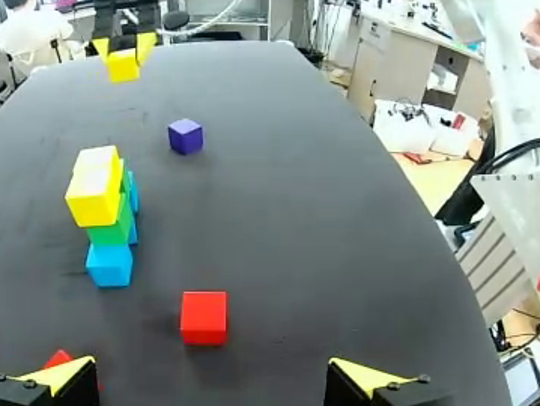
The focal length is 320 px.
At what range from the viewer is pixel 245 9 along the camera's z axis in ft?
8.34

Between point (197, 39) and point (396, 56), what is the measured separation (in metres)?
1.65

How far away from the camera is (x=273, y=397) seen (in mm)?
191

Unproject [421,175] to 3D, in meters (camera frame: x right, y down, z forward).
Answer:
(0.956, -0.198, 1.824)

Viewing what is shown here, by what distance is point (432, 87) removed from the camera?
197.6cm

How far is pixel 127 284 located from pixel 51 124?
1.184 feet

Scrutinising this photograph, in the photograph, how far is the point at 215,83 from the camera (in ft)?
1.77

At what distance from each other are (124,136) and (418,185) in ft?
5.67

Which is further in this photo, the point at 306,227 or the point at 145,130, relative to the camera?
the point at 145,130

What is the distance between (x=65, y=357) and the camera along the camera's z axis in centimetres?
16.2

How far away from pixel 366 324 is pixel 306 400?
3.27 inches

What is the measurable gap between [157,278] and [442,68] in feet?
8.34

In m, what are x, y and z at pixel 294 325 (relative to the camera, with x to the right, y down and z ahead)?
(0.021, 0.094, 0.234)

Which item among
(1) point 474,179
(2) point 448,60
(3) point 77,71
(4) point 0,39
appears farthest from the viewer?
(2) point 448,60

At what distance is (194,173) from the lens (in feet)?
1.15

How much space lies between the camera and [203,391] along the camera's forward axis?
0.614 ft

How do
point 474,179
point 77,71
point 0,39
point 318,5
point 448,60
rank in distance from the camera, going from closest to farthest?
1. point 474,179
2. point 77,71
3. point 0,39
4. point 448,60
5. point 318,5

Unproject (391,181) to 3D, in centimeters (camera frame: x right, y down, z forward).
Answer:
(15.8, -3.1, 38.8)

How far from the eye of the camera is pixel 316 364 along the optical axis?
0.699ft

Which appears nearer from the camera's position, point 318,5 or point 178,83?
point 178,83

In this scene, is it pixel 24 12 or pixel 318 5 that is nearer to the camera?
pixel 24 12

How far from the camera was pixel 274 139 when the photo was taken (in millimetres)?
420

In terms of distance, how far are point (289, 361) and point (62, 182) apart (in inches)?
12.61
